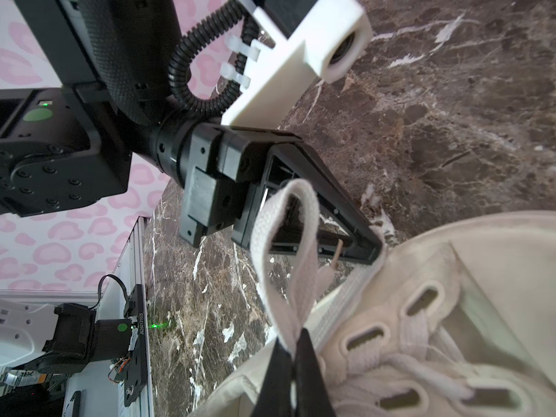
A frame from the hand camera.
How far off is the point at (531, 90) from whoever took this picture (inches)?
The scene depth at the point at (531, 90) is 5.1 in.
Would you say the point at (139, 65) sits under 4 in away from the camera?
no
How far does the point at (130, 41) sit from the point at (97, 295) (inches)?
Between the point at (97, 295) and the point at (130, 41), the distance is 33.2 in.
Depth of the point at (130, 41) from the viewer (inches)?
The camera is separated from the point at (130, 41) by 5.1 in.
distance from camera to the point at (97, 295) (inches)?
The point at (97, 295) is at a depth of 29.3 in.
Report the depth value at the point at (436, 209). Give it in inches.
The point at (436, 209) is at a depth of 5.9 in.
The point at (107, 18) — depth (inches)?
The point at (107, 18) sits 4.7 in from the camera.
